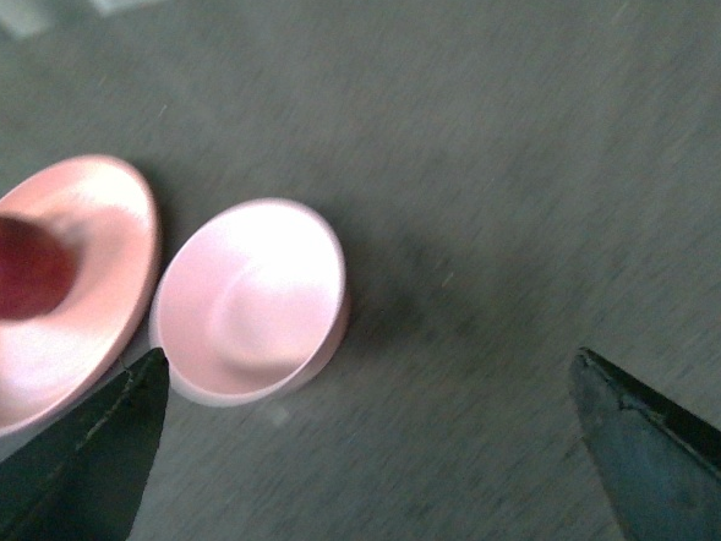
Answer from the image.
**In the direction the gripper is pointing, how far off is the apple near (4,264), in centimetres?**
22.7

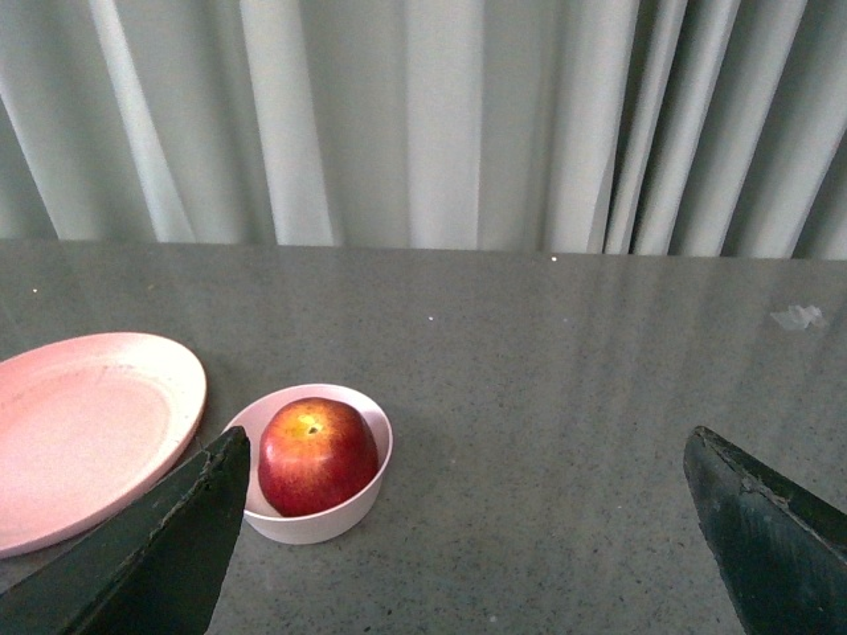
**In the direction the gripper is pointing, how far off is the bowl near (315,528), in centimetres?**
15.1

